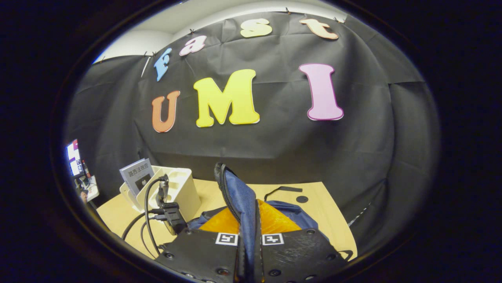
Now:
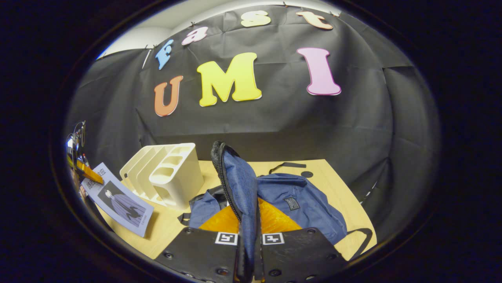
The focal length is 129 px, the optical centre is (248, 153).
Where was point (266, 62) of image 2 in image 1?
[265, 81]
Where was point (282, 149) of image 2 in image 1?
[279, 175]
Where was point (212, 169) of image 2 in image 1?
[210, 189]
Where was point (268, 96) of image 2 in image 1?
[266, 120]
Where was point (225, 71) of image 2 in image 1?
[222, 90]
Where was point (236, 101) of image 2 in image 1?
[233, 124]
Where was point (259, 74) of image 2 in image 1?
[258, 95]
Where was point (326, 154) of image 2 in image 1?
[323, 178]
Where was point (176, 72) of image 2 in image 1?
[173, 86]
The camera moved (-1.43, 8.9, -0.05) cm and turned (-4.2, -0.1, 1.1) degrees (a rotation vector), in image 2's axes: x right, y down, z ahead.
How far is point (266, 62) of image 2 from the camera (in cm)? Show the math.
Same point in image 1: (265, 81)
Lens distortion: too large to triangulate
Estimated depth ~ 46.5 cm
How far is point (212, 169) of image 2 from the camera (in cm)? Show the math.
Same point in image 1: (210, 189)
Lens distortion: too large to triangulate
Estimated depth ~ 63.4 cm
